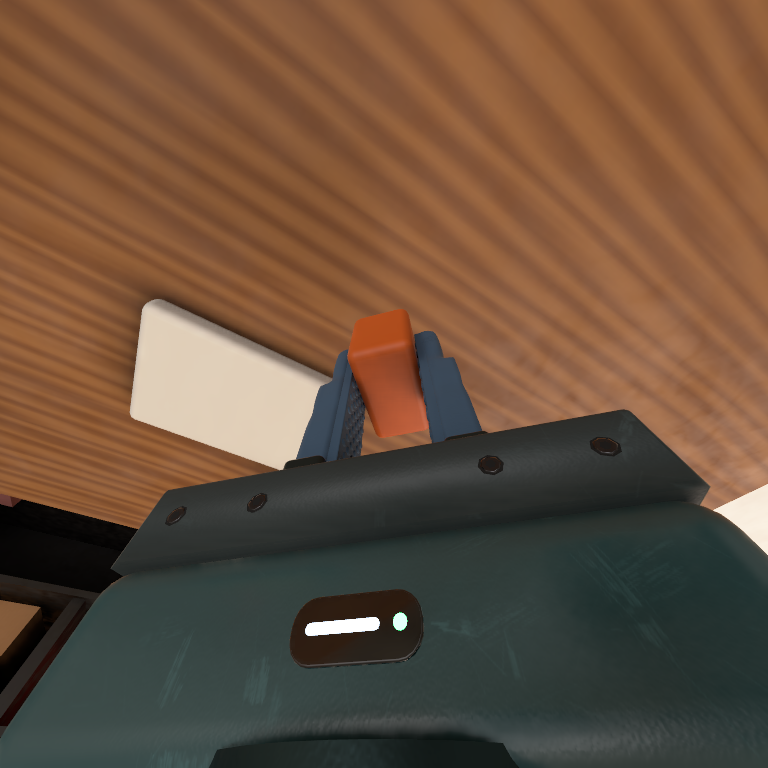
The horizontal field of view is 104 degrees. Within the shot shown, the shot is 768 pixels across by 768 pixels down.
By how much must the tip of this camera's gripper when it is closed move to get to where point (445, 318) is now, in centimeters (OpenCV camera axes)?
(3.9, -3.1, 5.2)

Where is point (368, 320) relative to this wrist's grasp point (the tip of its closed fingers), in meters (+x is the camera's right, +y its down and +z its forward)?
(-0.011, -0.017, -0.010)

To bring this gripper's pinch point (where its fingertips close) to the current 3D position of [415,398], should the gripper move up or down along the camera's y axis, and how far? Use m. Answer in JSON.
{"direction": "down", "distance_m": 0.020}

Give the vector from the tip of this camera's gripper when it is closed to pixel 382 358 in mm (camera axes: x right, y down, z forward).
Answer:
(-4, 3, -34)

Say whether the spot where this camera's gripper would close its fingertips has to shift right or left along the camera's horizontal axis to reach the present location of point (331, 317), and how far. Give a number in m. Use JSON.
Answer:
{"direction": "left", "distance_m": 0.039}

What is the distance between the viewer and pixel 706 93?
0.457ft

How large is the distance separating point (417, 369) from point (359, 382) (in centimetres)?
2.5

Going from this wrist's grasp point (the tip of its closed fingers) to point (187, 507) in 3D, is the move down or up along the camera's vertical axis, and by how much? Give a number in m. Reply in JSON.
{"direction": "down", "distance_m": 0.043}

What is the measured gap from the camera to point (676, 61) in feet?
0.438

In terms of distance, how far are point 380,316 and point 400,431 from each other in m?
0.056

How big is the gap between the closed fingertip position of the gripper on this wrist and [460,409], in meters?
0.068

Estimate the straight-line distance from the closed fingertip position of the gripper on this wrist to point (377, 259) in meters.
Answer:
0.070

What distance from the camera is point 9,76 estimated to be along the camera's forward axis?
13.8cm

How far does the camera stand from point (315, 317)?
0.669 feet

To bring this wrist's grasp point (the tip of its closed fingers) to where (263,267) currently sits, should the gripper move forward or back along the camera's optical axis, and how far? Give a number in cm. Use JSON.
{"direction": "forward", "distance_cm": 3.3}

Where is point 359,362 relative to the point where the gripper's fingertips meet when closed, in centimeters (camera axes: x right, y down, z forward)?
(-1.3, 0.5, -3.3)

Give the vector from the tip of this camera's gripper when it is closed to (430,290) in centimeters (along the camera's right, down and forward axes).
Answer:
(2.7, -4.7, 4.1)

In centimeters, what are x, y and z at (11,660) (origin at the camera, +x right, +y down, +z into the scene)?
(-131.5, 97.6, 104.3)

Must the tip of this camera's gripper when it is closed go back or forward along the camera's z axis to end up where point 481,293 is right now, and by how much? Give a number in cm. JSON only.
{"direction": "forward", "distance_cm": 4.2}
